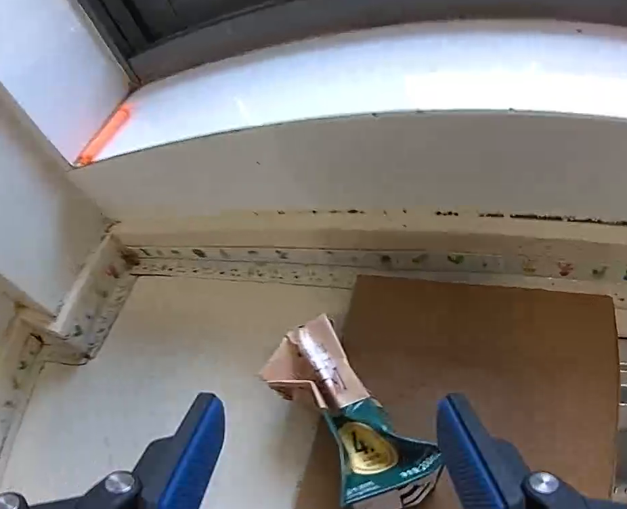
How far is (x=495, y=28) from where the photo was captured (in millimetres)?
218

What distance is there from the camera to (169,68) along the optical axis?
334mm

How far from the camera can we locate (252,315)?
11.50 inches

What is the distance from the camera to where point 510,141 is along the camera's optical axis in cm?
18.3

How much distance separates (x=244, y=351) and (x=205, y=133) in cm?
14.6

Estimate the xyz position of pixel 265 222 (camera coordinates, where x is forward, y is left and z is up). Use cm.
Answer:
(28.7, 3.4, 2.3)

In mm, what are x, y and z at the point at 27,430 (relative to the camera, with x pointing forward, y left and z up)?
(304, 282, -163)

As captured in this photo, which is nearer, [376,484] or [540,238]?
[376,484]

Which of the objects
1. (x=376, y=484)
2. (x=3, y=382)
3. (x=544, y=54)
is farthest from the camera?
(x=3, y=382)

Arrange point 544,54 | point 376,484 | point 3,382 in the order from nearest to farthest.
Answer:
1. point 376,484
2. point 544,54
3. point 3,382

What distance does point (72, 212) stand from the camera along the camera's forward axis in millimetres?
325

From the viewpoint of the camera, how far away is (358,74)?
8.88 inches

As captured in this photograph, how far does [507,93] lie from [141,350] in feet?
1.03

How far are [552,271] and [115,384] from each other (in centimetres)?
33.2

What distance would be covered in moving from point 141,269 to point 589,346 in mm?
365

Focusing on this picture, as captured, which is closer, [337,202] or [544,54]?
[544,54]

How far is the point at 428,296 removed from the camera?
24.3 cm

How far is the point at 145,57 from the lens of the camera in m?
0.33

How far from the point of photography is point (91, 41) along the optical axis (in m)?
0.30

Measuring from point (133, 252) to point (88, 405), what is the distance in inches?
5.88

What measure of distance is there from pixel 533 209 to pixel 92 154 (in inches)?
12.62

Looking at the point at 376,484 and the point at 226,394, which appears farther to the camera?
the point at 226,394

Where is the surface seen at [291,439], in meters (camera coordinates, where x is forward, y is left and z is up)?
(0.226, 0.014, -0.108)
